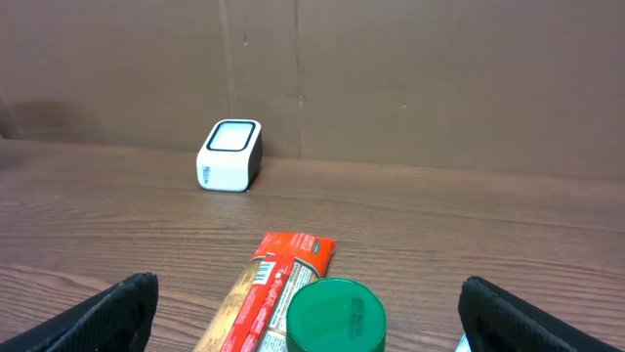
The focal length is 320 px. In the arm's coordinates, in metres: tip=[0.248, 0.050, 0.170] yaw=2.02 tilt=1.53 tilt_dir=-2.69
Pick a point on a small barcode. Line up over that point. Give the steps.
Small barcode: pixel (266, 268)
Where the gripper would land: below the image
Error right in the image ≈ -0.046 m
Error up in the image ≈ 0.159 m
Image right, in the arm's axes = (cos(yaw), sin(yaw)) = (cos(2.02), sin(2.02)) = (-0.434, 0.901)
Image up, in the arm's axes = (-sin(yaw), cos(yaw)) = (-0.901, -0.434)
Move = error right × image right + error up × image up = -0.046 × (-0.434, 0.901) + 0.159 × (-0.901, -0.434) = (-0.123, -0.110) m
Target = tip + move = (0.248, 0.050) + (-0.123, -0.110) = (0.125, -0.060) m
Length of the move = √((-0.123)² + (-0.110)²) = 0.165 m
Lined up to begin with (within 0.02 m)? 0.165 ≥ 0.02, so no
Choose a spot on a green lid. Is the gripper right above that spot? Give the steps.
Green lid: pixel (335, 313)
Where the gripper would land: below the image
Error right in the image ≈ 0.014 m
Error up in the image ≈ 0.072 m
Image right, in the arm's axes = (cos(yaw), sin(yaw)) = (cos(2.02), sin(2.02)) = (-0.434, 0.901)
Image up, in the arm's axes = (-sin(yaw), cos(yaw)) = (-0.901, -0.434)
Move = error right × image right + error up × image up = 0.014 × (-0.434, 0.901) + 0.072 × (-0.901, -0.434) = (-0.071, -0.019) m
Target = tip + move = (0.248, 0.050) + (-0.071, -0.019) = (0.177, 0.031) m
Length of the move = √((-0.071)² + (-0.019)²) = 0.073 m
Lined up (within 0.02 m)? 0.073 ≥ 0.02, so no
